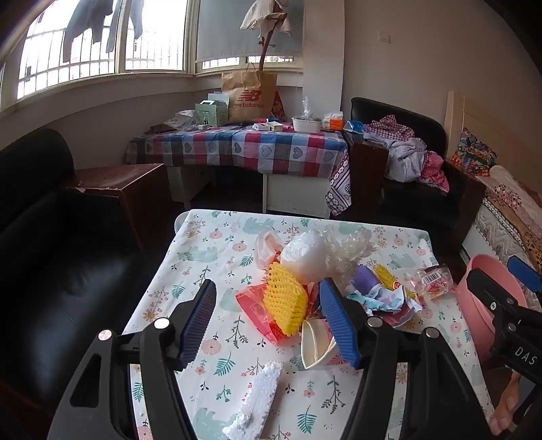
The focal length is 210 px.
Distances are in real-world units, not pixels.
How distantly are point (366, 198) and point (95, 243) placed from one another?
1145mm

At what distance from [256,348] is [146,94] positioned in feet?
5.099

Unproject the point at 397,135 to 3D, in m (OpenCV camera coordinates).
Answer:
(0.844, -0.626, 1.091)

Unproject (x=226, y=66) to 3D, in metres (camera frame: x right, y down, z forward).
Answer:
(-0.377, -1.427, 1.385)

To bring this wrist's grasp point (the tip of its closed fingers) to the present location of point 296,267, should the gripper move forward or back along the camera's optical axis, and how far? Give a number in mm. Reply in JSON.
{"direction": "forward", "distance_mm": 95}

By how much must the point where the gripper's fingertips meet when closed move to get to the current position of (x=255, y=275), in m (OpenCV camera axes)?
(-0.020, 0.032, 0.173)

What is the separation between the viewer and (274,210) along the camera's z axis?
4.020ft

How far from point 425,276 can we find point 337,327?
0.900ft

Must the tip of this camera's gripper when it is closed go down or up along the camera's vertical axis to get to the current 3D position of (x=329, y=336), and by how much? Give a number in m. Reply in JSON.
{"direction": "down", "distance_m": 0.068}

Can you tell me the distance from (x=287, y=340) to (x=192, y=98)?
200.5cm

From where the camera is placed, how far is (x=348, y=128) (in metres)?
1.119

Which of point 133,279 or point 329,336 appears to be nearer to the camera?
point 329,336

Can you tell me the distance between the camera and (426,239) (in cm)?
36.9

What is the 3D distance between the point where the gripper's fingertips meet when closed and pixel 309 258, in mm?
103

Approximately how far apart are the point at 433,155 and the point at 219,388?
4.794ft

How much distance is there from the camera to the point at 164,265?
0.984 ft

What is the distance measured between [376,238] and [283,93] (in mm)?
1501

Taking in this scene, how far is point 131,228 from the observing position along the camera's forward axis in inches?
17.60

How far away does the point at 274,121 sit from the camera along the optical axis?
43.30 inches

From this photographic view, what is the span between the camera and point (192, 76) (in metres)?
1.373

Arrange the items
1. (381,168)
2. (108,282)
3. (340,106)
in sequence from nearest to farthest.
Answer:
(108,282)
(381,168)
(340,106)

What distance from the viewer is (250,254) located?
0.340 meters

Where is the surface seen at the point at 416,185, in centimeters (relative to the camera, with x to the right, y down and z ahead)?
(82.0, -24.8, 93.5)

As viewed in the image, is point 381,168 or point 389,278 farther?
point 381,168

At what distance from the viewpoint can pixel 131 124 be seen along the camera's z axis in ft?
3.309

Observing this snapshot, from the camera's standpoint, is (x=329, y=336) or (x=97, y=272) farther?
(x=97, y=272)

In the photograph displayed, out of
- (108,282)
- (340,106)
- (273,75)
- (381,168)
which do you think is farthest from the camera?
(340,106)
